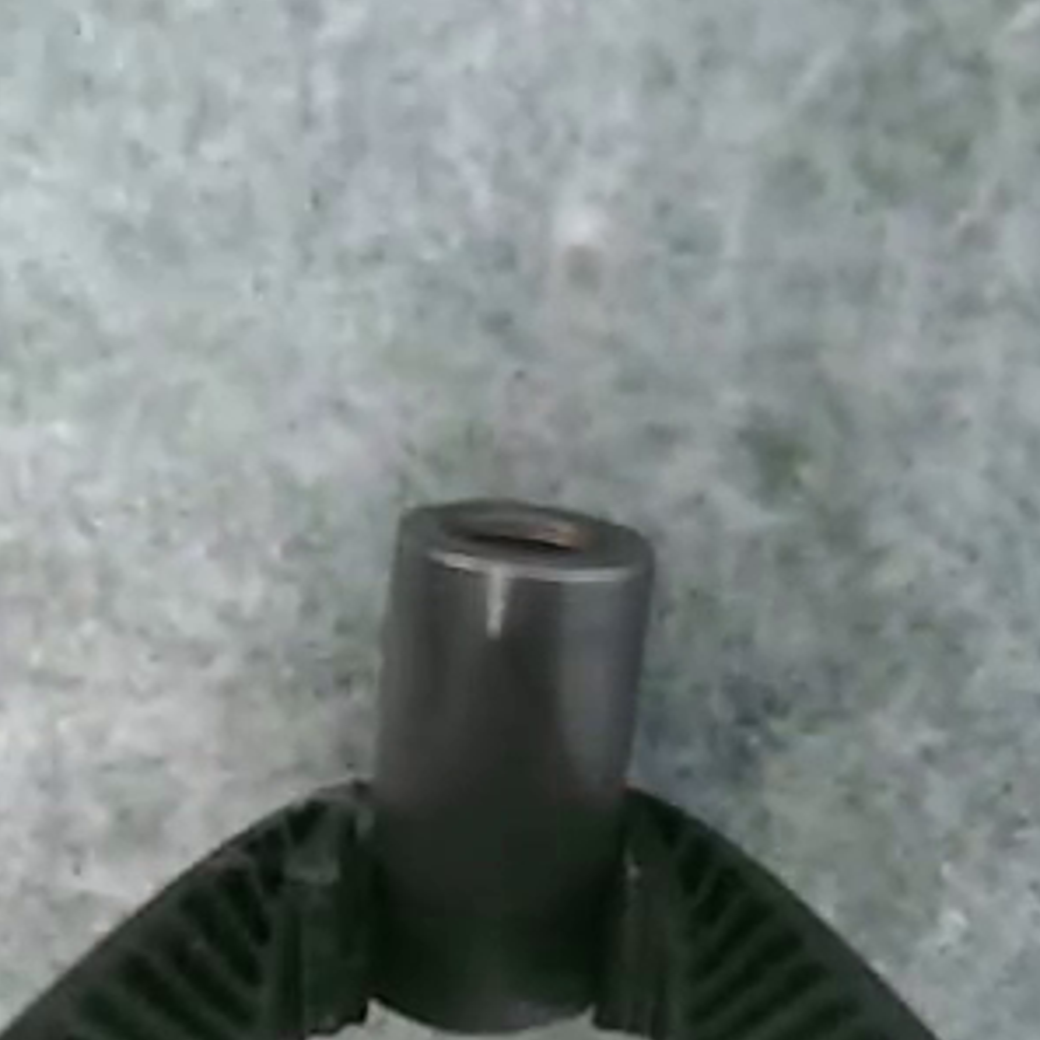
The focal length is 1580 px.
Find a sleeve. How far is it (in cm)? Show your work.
Pixel: (512, 691)
Endpoints: (464, 1029), (531, 505)
Size in the image = √((531 − 464)² + (1029 − 505)²) = 528 px
Physical size ≈ 3.9 cm
Distance = focal length × physical size / size in the image = 1580 × 3.9 / 528 = 11.7 cm
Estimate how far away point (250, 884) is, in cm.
11.0
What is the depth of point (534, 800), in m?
0.110
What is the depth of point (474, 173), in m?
0.120
